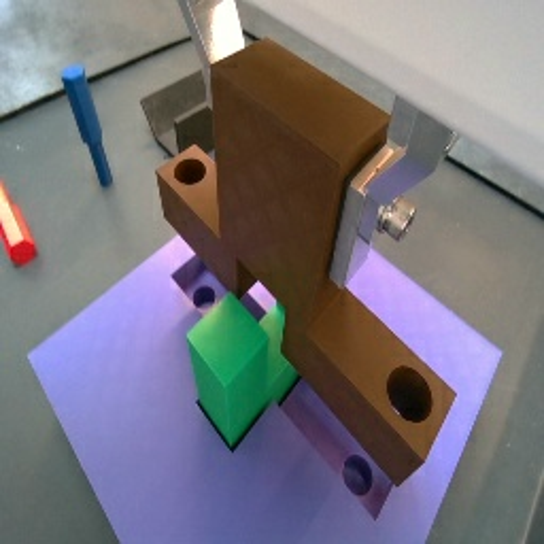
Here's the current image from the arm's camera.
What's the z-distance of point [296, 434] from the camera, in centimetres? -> 19.7
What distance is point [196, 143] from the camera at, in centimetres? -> 40.6
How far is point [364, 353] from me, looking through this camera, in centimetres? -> 15.4
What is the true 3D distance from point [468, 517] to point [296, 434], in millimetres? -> 135
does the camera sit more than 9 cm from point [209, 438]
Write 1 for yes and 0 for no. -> 1
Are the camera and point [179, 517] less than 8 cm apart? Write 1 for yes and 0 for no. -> 0
